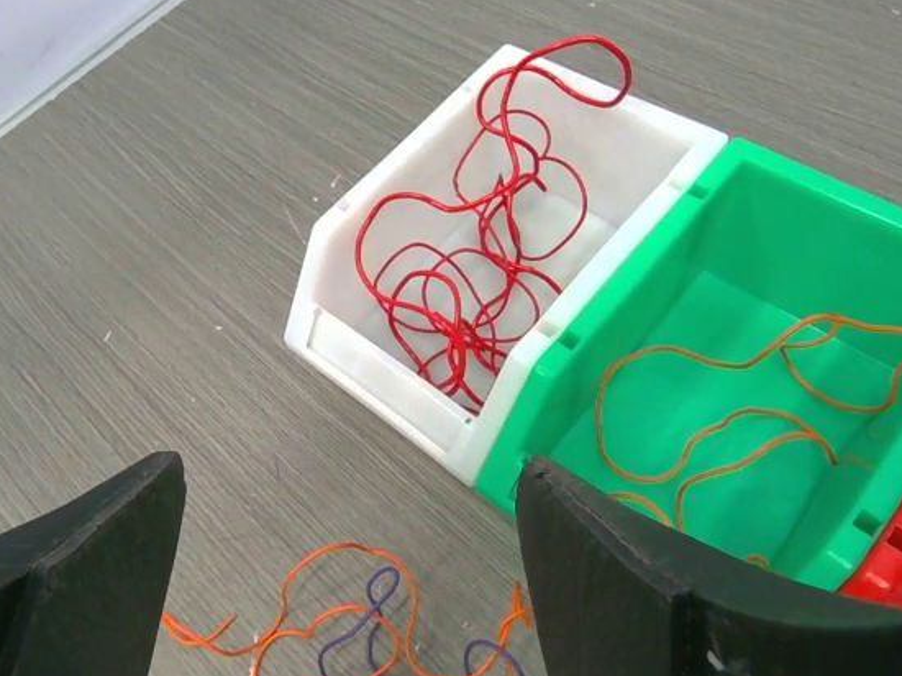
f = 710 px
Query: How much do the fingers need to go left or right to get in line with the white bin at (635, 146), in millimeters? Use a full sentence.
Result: I need to move sideways to line up with the white bin at (635, 146), and the move is 131 millimeters to the right.
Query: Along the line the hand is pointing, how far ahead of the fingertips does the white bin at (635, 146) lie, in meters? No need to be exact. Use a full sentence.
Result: The forward distance from the fingertips along the gripper's axis to the white bin at (635, 146) is 0.21 meters.
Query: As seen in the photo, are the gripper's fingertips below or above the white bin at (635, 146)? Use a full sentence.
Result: The gripper's fingertips appear below the white bin at (635, 146) in the photo.
